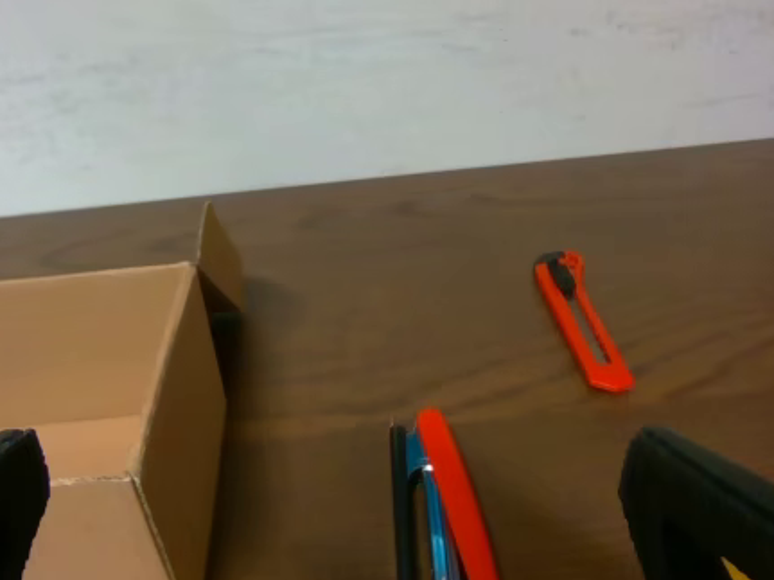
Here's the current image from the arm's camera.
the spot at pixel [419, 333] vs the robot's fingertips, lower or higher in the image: higher
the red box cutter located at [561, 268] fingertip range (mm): 369
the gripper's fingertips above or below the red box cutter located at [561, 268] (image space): below
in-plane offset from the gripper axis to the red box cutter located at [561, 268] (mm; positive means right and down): [171, 109]
